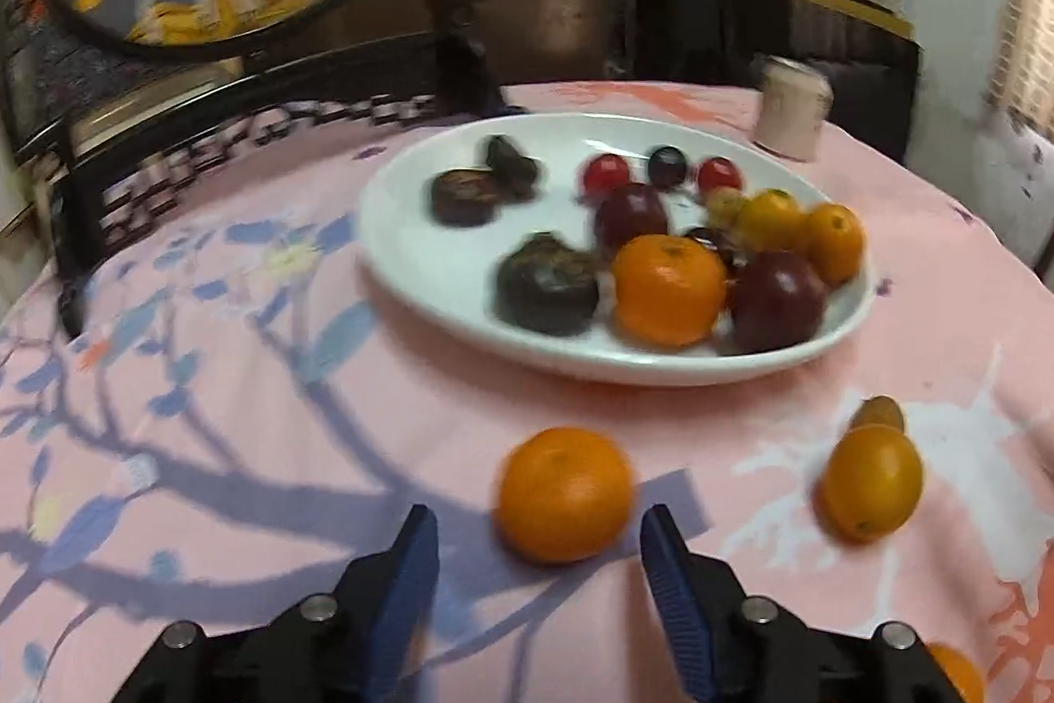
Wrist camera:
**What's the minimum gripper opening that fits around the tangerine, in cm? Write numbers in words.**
Four centimetres

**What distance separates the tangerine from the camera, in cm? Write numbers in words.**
Twelve centimetres

